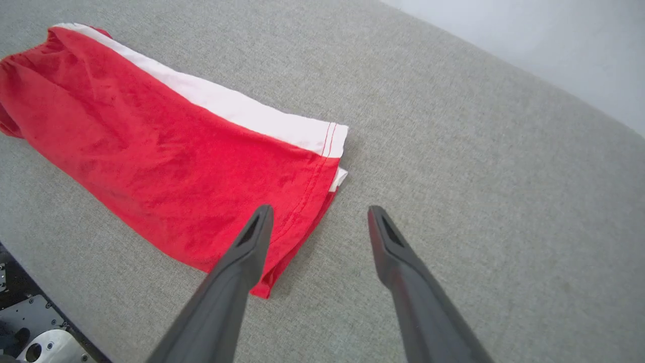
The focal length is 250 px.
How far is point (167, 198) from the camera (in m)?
0.21
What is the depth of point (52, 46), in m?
0.24
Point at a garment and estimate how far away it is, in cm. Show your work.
Pixel: (182, 153)
Edge pixels: (130, 226), (189, 76)
Size in the image = √((189 − 130)² + (226 − 76)²) = 161 px
Actual size ≈ 14.9 cm
Distance = focal length × actual size ÷ size in the image = 250 × 14.9 ÷ 161 = 23.1 cm
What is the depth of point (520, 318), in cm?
18.9
